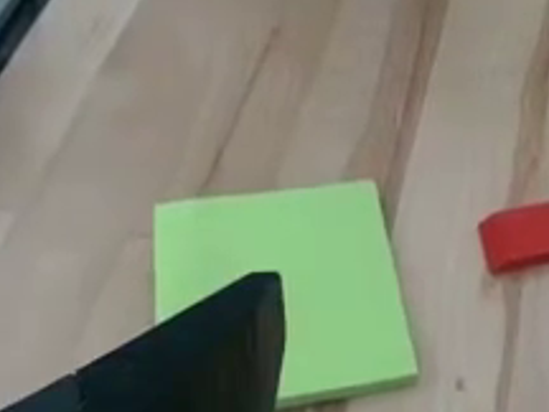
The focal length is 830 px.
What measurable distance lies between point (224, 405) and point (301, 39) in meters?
0.28

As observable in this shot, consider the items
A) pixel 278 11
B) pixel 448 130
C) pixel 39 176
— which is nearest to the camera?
pixel 448 130

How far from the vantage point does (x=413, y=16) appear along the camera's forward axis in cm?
34.3

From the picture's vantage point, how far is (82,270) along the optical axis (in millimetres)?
306

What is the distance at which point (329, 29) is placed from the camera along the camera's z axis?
348 mm

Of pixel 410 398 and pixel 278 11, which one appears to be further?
pixel 278 11

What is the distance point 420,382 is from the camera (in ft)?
0.82

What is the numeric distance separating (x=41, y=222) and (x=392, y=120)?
0.13 meters

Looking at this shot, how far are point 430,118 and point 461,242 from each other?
0.06m

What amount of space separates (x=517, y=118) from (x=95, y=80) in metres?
0.18

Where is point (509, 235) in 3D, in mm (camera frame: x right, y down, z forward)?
(78, 10, 265)

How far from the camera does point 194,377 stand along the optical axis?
81mm

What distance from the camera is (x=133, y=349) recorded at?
0.281ft

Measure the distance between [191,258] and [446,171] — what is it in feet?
0.31

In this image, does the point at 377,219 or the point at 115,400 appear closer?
the point at 115,400

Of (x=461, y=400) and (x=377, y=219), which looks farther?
(x=377, y=219)

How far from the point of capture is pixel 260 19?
1.187 ft

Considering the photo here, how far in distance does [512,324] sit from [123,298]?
0.13 metres

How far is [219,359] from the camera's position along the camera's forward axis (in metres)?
0.09

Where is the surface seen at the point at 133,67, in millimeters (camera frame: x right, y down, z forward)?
(-57, -58, 360)

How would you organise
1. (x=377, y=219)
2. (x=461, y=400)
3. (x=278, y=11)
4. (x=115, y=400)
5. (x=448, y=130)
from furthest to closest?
(x=278, y=11), (x=448, y=130), (x=377, y=219), (x=461, y=400), (x=115, y=400)

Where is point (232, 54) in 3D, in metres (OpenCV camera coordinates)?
(-0.016, -0.064, 0.353)

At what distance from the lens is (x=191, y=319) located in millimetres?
93
